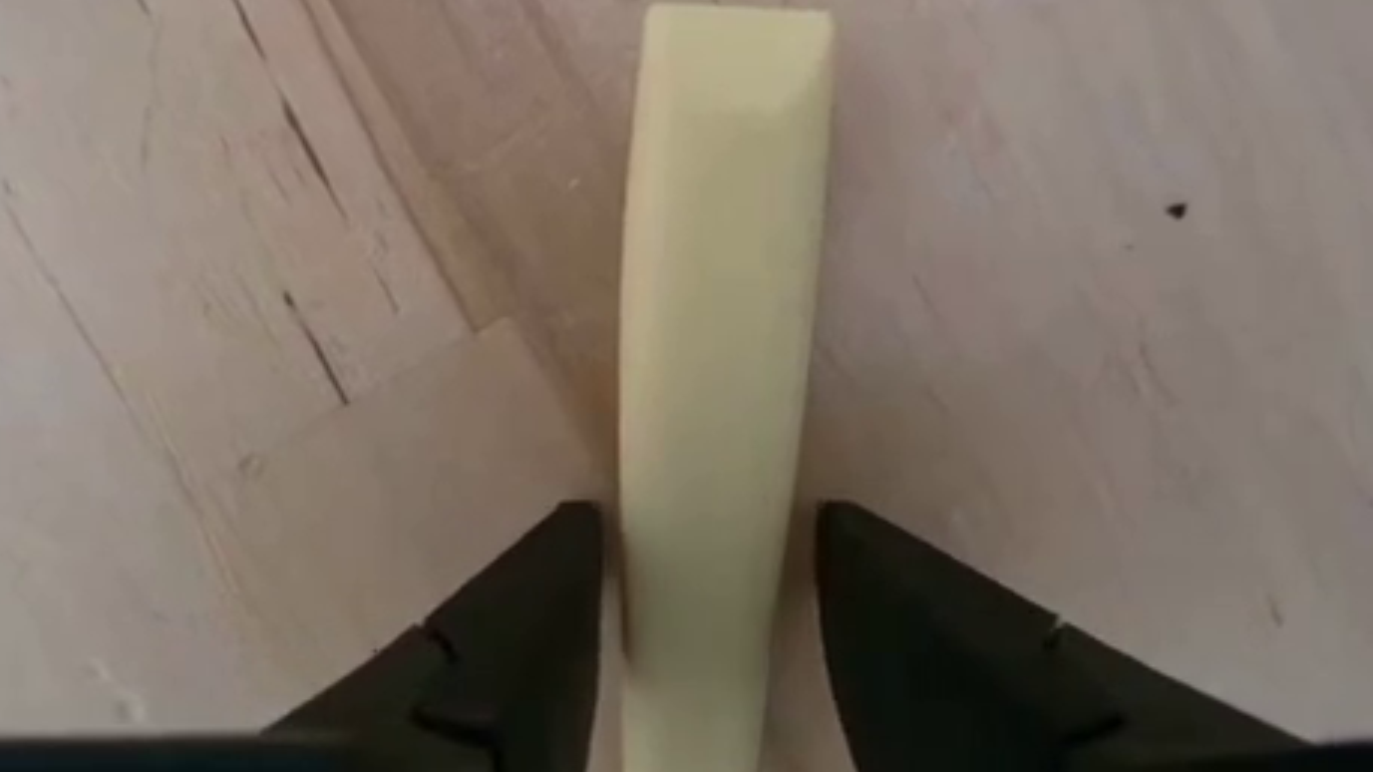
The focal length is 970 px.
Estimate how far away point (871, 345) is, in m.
0.10
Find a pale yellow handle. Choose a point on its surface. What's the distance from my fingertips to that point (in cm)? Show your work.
Where the fingertips would meet: pixel (713, 556), depth ≈ 11.0 cm
Pale yellow handle: pixel (731, 82), depth ≈ 9.6 cm
Ahead = object depth − fingertip depth = 9.6 − 11.0 = -1.4 cm
Right of the fingertips ≈ 0.1 cm
Down from the fingertips ≈ -4.9 cm
Distance = √(ahead² + right² + down²) = √((-1.4)² + 0.1² + (-4.9)²) = 5.1 cm
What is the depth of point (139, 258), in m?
0.11
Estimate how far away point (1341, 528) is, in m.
0.11
